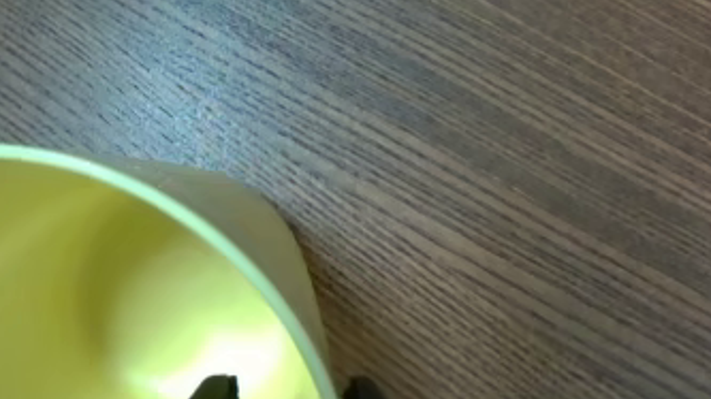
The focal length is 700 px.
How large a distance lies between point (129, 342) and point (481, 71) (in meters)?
0.102

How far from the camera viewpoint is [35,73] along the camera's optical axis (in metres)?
0.166

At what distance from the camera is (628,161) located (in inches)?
6.55

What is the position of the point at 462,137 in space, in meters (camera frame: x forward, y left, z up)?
(0.167, -0.025, 0.015)

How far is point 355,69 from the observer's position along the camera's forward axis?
0.167 metres

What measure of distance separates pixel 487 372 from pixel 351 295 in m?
0.035

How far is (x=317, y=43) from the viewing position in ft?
0.549

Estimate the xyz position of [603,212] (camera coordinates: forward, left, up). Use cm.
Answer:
(16.6, -5.7, -0.3)

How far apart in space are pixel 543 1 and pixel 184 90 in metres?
0.089

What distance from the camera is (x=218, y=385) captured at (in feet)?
0.290

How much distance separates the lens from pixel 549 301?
165mm

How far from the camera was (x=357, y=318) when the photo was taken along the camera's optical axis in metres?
0.164

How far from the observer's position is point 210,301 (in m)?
0.153

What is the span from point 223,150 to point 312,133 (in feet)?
0.072

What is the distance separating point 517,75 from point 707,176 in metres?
0.049

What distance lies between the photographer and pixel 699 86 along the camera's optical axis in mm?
167

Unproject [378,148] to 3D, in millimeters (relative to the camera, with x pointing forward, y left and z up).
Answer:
(166, -5, 12)

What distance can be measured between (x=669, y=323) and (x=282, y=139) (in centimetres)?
9.8
